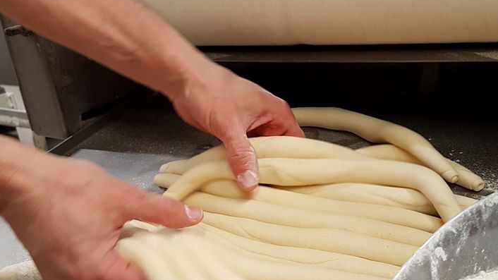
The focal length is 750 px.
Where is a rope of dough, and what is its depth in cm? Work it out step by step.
Location: (329, 175)
Opposite edges: (182, 175), (448, 187)
Apparent size = sqrt((448 - 182)**2 + (187 - 175)**2) = 266 px
Actual size ~ 24.0 cm
Distance = focal length * actual size / apparent size = 750 * 24.0 / 266 = 67.7 cm
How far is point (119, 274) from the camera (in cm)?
55.5
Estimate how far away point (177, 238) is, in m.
0.60
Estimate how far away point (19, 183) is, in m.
0.53
